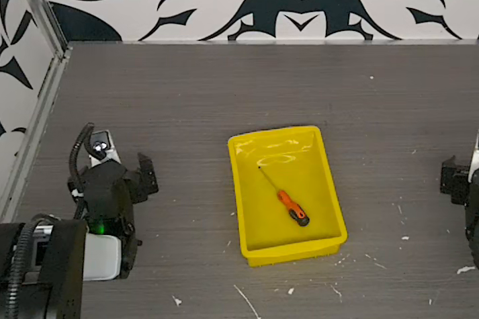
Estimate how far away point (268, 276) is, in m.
0.875
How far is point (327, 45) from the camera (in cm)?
128.5
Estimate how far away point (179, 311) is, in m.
0.850
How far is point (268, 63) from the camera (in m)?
1.257
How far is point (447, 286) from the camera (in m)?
0.871
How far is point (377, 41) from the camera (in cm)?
128.1
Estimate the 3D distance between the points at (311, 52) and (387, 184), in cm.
40.9
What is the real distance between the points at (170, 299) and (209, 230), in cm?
13.5
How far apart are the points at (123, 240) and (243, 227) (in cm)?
21.1
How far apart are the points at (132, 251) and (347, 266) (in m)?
0.374
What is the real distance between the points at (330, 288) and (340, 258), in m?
0.056
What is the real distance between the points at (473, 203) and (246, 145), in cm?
43.9
